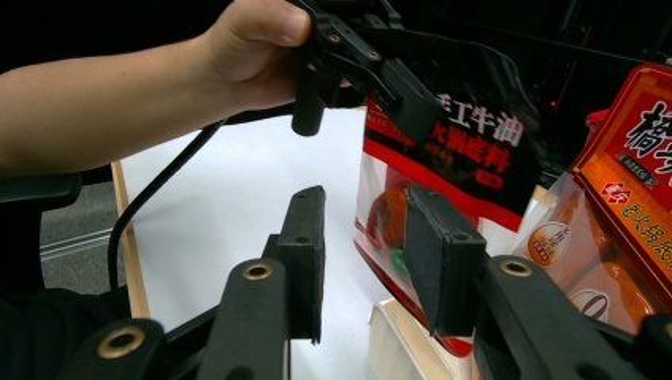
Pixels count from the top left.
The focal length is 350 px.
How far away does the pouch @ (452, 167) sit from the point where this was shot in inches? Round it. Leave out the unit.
6
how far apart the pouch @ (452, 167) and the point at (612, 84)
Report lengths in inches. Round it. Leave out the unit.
69
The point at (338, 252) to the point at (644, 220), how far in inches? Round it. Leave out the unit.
11
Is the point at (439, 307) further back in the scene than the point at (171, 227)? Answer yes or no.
No
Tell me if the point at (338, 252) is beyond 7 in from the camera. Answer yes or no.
Yes
